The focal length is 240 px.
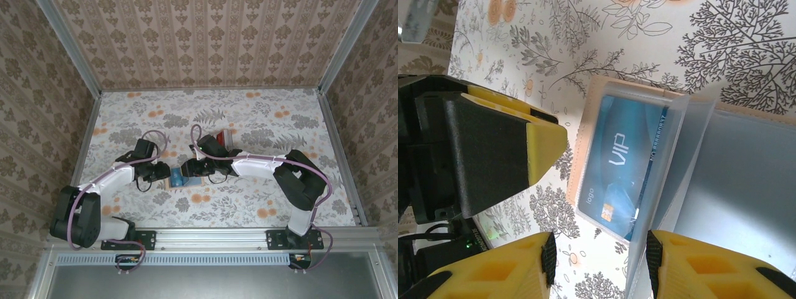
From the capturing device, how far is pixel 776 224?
110 millimetres

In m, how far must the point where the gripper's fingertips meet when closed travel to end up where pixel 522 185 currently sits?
0.057

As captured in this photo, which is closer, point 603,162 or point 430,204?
point 430,204

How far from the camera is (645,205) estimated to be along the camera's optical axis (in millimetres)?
146

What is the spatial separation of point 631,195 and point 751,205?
6.4 centimetres

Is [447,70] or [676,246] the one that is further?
[447,70]

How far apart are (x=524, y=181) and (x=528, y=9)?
0.690ft

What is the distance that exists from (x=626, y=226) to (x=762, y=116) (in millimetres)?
98

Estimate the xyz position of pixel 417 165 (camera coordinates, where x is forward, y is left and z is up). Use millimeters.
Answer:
(112, 85, -7)

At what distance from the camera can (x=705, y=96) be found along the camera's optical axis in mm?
134

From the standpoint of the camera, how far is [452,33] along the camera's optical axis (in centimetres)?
45.9

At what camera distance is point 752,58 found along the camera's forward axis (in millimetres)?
119

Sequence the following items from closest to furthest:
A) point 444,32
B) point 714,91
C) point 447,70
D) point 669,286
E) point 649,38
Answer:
point 669,286 → point 714,91 → point 649,38 → point 444,32 → point 447,70

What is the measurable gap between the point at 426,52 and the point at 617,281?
0.516 m

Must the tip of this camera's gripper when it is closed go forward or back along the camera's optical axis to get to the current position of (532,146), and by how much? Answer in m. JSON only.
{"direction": "forward", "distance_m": 0.031}

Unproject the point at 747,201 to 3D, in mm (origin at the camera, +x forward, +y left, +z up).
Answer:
(118, -73, -26)

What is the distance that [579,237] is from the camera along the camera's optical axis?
7.99 inches

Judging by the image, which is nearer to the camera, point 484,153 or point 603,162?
point 484,153

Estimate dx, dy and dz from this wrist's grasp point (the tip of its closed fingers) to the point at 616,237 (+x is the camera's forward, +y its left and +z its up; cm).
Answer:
(7.1, -1.1, -2.4)

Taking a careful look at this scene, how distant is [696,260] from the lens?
0.231ft

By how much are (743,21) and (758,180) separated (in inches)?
3.14

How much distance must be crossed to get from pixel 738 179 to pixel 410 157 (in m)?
0.156

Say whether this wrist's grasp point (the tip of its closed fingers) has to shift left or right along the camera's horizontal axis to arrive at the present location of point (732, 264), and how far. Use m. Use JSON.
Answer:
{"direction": "right", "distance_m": 0.034}

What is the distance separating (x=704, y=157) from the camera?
13.4 centimetres

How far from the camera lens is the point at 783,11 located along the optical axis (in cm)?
11.1

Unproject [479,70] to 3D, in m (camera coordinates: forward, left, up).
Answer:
(0.339, 0.168, 0.111)

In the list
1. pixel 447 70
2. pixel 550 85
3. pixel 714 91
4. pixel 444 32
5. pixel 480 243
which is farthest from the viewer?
pixel 447 70
